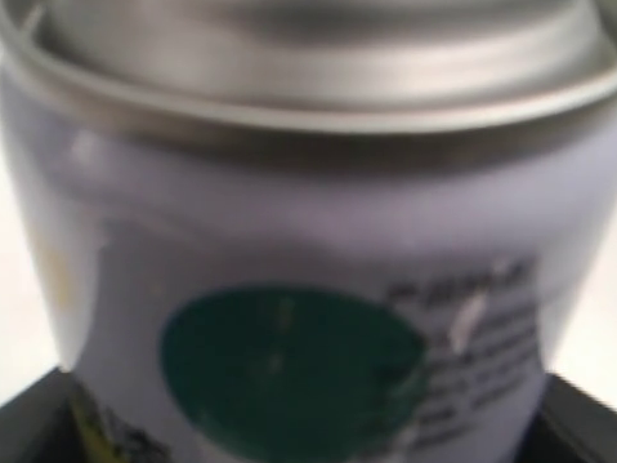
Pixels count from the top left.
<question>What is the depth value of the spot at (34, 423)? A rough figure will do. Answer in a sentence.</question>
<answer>Measured from the camera, the spot at (34, 423) is 8cm away.</answer>
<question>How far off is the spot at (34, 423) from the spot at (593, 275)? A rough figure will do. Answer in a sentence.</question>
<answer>A string stretched from the spot at (593, 275) to the spot at (34, 423) would measure 28cm.</answer>
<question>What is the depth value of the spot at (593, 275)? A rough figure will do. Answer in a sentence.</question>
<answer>The distance between the lens and the spot at (593, 275) is 30cm.</answer>
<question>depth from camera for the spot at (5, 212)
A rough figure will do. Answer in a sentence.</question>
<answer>The spot at (5, 212) has a depth from the camera of 30cm.</answer>
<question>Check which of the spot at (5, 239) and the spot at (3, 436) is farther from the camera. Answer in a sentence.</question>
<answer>Of the pair the spot at (5, 239) and the spot at (3, 436), the one farther out is the spot at (5, 239).</answer>
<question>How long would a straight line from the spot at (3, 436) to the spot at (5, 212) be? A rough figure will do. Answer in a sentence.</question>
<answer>Going straight from the spot at (3, 436) to the spot at (5, 212) covers 25cm.</answer>
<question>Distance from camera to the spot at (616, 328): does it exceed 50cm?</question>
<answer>No.</answer>
